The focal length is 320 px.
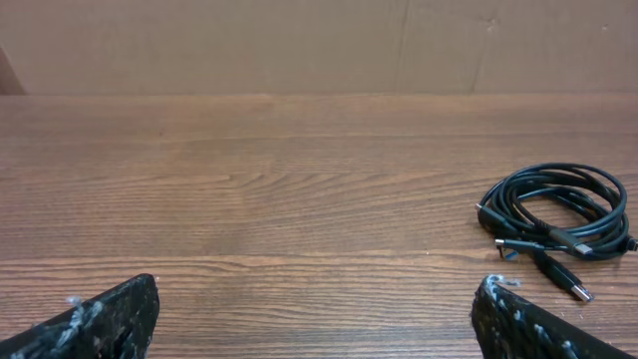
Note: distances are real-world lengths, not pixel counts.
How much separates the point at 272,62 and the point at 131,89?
0.261 m

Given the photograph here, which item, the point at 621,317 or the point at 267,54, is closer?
the point at 621,317

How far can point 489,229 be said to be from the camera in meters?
0.311

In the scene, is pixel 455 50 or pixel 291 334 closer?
pixel 291 334

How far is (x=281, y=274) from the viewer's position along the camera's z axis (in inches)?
10.57

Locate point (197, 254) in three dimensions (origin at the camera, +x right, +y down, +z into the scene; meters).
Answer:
(-0.108, 0.065, 0.285)

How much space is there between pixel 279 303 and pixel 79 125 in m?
0.445

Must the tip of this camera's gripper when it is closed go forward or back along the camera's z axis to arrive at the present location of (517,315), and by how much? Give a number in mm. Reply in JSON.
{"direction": "back", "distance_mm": 20}

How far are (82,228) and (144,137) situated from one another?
0.598ft

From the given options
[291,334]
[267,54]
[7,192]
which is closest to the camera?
[291,334]

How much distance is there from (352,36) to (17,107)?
57.1 cm

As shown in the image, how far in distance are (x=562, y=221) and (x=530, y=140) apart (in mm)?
175

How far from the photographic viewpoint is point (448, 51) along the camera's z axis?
1.829ft

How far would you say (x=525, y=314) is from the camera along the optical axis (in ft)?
0.240

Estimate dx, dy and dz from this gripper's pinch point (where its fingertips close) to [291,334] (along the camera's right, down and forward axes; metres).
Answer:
(-0.020, 0.075, 0.132)

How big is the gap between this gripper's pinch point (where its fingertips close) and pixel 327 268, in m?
0.183

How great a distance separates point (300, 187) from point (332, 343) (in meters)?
0.177

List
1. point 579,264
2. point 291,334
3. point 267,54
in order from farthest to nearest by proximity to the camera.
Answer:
point 267,54
point 579,264
point 291,334

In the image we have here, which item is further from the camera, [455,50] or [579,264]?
[455,50]

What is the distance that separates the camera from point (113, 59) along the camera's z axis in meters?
0.546

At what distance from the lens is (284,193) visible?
0.354 m

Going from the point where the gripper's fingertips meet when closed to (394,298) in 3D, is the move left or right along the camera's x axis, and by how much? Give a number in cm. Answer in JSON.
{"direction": "right", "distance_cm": 5.8}

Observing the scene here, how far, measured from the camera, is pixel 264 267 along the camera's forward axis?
0.899 feet

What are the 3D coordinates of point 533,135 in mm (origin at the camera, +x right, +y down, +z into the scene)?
(309, -66, 466)

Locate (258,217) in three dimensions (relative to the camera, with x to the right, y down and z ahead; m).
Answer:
(-0.062, 0.037, 0.323)

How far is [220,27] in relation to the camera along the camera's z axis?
525 millimetres

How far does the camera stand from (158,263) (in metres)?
0.276
